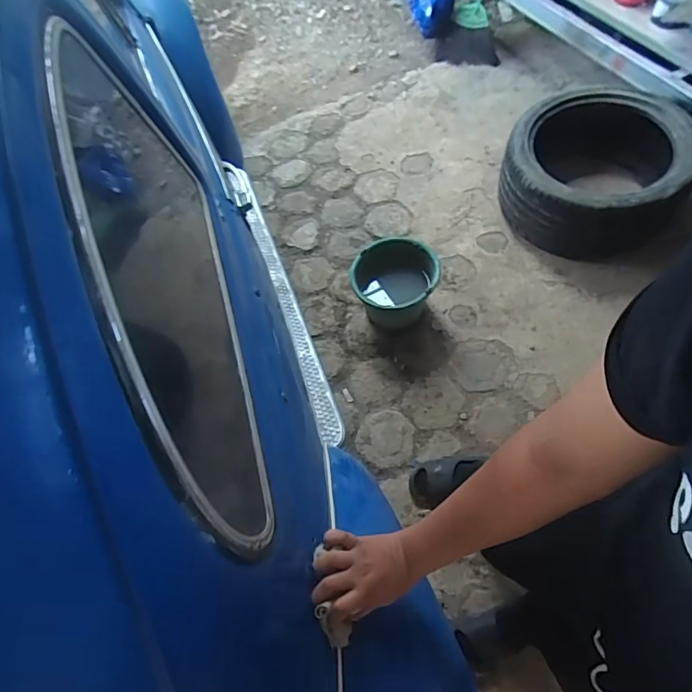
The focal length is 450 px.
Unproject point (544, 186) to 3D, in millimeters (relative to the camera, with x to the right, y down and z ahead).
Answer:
(636, -511, 1502)

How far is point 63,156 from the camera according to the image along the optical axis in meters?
0.420

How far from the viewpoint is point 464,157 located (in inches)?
78.68

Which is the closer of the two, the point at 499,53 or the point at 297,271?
the point at 297,271

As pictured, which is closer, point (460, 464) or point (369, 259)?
point (460, 464)

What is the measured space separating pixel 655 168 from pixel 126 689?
2.027 meters

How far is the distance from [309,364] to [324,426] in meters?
0.210

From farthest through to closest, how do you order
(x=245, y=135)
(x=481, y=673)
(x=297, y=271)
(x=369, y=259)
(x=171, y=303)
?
(x=245, y=135), (x=171, y=303), (x=297, y=271), (x=369, y=259), (x=481, y=673)

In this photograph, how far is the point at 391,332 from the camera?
5.394 ft

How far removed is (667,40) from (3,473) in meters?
2.111

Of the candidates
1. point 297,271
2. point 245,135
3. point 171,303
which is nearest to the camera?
point 297,271

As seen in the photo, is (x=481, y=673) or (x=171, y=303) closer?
(x=481, y=673)

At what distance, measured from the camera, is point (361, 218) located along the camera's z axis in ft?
6.272

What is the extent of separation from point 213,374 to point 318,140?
1223mm

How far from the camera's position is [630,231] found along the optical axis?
71.59 inches

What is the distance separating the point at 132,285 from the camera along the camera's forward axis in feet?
6.546

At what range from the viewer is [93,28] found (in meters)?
0.601

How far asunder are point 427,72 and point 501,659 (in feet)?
7.682

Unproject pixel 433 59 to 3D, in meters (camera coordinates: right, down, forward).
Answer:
(0.425, -1.395, 2.285)

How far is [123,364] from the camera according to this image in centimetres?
37.7

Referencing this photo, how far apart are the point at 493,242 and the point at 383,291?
570mm

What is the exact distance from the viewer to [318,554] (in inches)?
22.76

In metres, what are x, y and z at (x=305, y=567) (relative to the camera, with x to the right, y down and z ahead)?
(-0.051, 0.281, 0.562)
